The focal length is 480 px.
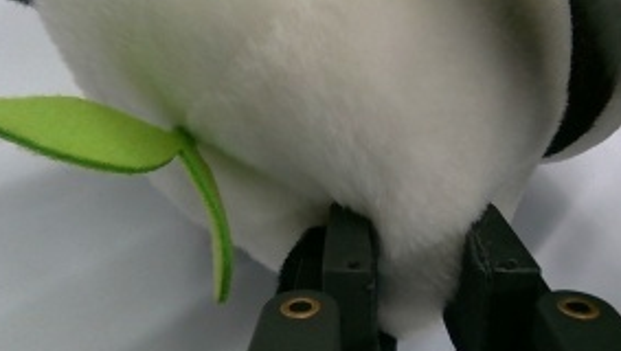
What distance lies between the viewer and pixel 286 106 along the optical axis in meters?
0.099

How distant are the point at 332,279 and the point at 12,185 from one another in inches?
4.89

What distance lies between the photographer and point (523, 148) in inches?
3.51

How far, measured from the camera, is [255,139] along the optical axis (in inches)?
3.57

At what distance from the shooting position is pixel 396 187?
8.4 cm

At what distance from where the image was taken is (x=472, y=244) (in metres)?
0.082

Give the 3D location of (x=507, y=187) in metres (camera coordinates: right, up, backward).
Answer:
(0.041, -0.002, -0.094)

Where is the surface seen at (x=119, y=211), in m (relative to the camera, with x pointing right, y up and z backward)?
(-0.061, -0.012, -0.163)

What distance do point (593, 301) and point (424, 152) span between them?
0.036 m

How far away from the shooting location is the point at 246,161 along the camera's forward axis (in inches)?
3.83

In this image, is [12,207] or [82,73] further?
[12,207]

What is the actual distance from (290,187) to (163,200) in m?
0.085

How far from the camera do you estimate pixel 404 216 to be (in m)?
0.086

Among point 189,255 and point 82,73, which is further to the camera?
point 189,255

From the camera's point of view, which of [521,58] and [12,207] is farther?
[12,207]

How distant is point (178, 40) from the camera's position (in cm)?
8.5

